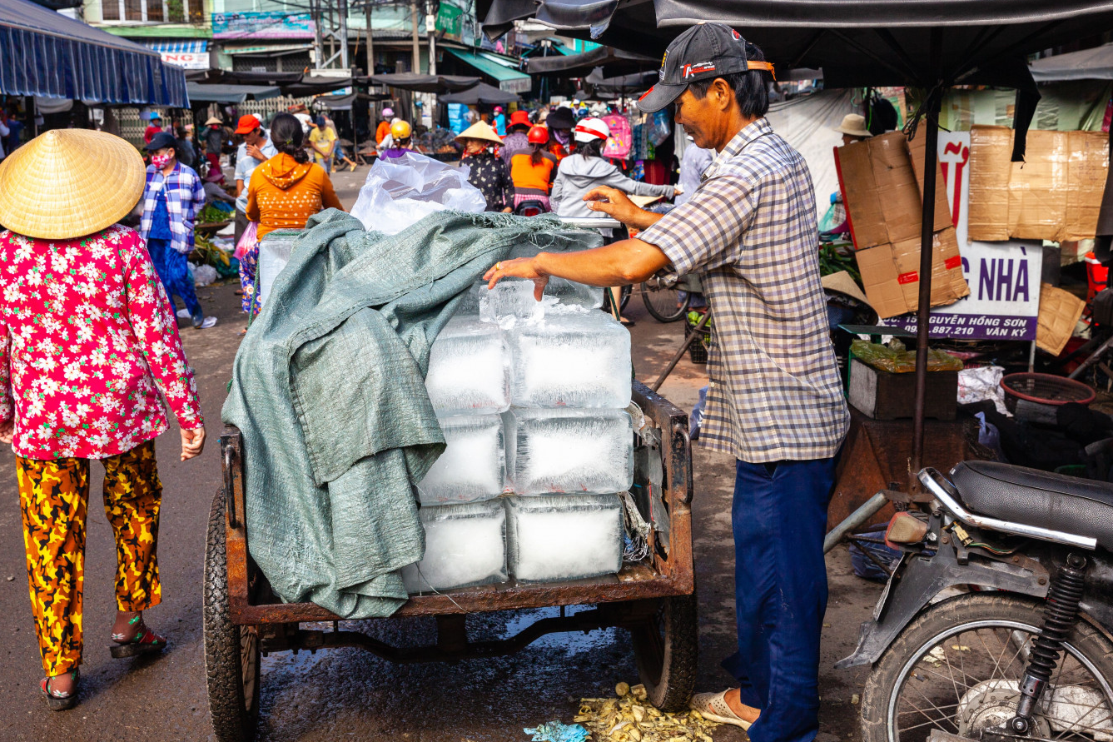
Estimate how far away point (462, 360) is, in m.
2.859
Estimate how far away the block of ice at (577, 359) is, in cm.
292.0
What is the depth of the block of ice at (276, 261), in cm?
368.2
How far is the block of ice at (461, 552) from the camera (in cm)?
287.3
